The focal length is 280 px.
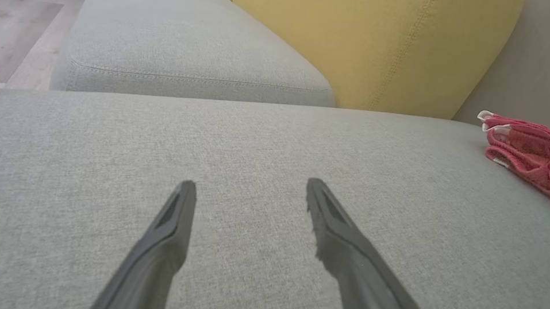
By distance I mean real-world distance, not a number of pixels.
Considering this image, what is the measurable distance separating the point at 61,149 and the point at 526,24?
35.71 inches

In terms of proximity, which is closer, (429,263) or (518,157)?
(429,263)

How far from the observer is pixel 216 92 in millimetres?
510

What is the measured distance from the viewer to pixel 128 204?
16.9 cm

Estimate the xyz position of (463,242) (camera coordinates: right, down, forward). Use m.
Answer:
(0.152, 0.072, 0.234)

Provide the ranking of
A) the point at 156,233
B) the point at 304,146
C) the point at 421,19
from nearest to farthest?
the point at 156,233 < the point at 304,146 < the point at 421,19

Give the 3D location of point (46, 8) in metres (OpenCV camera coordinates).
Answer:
(-1.416, -0.917, 1.601)

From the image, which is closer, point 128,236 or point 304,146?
point 128,236

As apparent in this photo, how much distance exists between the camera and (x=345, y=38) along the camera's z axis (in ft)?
2.272

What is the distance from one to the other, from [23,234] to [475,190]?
39.2 cm

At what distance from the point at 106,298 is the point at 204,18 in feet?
2.457

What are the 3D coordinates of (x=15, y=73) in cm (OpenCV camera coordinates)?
(-95.7, -30.4, 93.4)

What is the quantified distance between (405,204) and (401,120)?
252 millimetres

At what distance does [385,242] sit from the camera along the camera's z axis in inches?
8.16

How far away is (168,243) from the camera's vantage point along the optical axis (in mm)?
75

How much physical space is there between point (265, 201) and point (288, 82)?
425mm

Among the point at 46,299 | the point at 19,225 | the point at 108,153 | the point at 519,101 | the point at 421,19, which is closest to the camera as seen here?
the point at 46,299

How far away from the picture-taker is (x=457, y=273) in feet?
0.670

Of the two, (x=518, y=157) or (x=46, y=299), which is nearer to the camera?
(x=46, y=299)

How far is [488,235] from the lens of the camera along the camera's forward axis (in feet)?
0.826

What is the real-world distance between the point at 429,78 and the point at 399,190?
18.59 inches

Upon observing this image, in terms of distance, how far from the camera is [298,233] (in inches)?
7.46

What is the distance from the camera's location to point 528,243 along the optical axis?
0.264 metres
